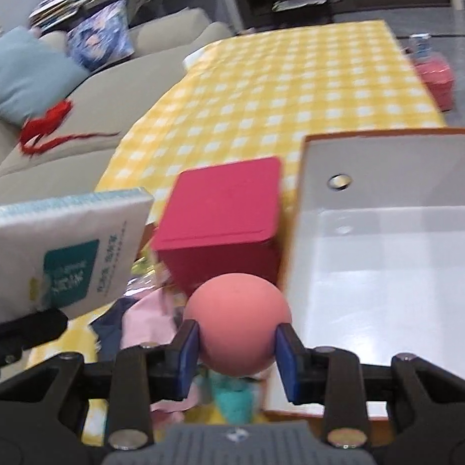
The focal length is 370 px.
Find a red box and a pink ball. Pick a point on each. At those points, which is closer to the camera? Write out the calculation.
Red box: pixel (222, 217), depth ≈ 32.8 cm
Pink ball: pixel (237, 324), depth ≈ 14.7 cm
Comparison: 14.7 < 32.8
Closer to the camera: pink ball
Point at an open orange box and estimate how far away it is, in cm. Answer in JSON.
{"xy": [427, 265], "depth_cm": 35.9}
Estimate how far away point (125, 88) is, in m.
1.052
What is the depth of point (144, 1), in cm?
155.3
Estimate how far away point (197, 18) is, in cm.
137.0
